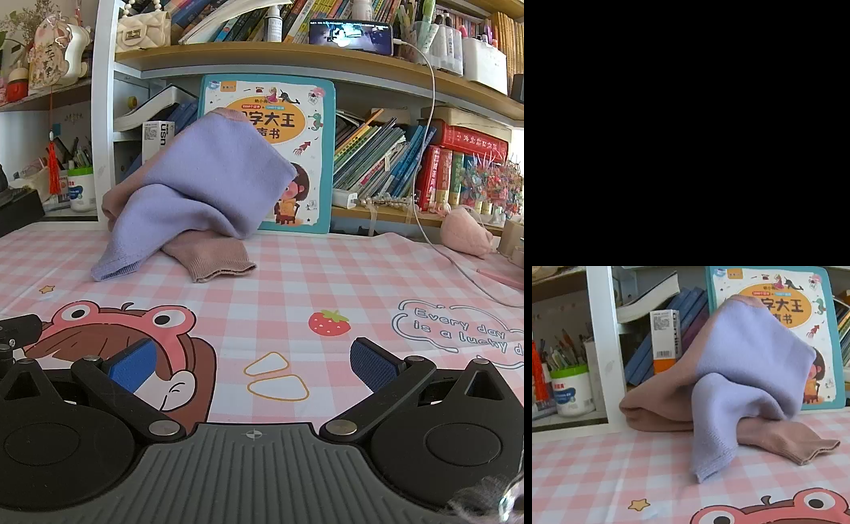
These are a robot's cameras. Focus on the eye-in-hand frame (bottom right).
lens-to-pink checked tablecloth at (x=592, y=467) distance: 33.6 cm
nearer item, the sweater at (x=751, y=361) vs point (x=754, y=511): Point (x=754, y=511)
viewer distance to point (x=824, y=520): 20.5 cm
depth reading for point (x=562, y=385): 55.1 cm
